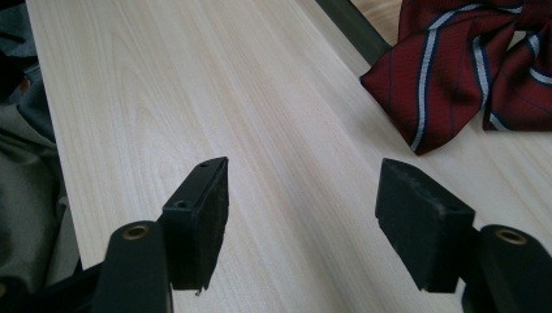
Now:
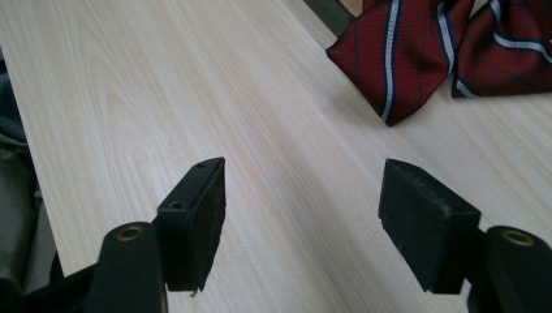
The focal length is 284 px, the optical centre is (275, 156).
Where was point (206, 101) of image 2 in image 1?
[234, 118]
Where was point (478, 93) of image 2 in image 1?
[511, 127]
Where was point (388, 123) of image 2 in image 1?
[417, 152]
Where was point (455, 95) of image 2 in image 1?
[486, 128]
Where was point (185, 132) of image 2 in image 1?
[212, 148]
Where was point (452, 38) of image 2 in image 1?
[487, 72]
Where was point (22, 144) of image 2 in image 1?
[51, 144]
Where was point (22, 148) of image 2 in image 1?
[50, 149]
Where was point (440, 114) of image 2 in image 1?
[470, 146]
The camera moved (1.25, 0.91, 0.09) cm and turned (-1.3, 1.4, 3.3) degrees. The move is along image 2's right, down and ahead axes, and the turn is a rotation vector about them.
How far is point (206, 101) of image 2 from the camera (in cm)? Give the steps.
Same point in image 1: (234, 118)
Lens distortion: small
Corrected for the turn = (234, 118) rotated by (1.3, -1.4, -3.3) degrees = (224, 114)
Disparity in x = 224 − 206 = 18 px
Pixels from centre = 224 − 275 = -51 px
Depth = (focal length × move right − pixels from centre × move ahead) / disparity = (284 × 1.25 − (-51) × 0.09) / 18 = (355 − (-4.59)) / 18 = 359.59 / 18 = 20.0 cm
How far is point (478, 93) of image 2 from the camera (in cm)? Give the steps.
Same point in image 1: (511, 127)
Lens distortion: small
Corrected for the turn = (511, 127) rotated by (1.3, -1.4, -3.3) degrees = (498, 108)
Disparity in x = 498 − 478 = 20 px
Pixels from centre = 498 − 275 = 223 px
Depth = (focal length × move right − pixels from centre × move ahead) / disparity = (284 × 1.25 − 223 × 0.09) / 20 = (355 − 20.07) / 20 = 334.93 / 20 = 16.7 cm
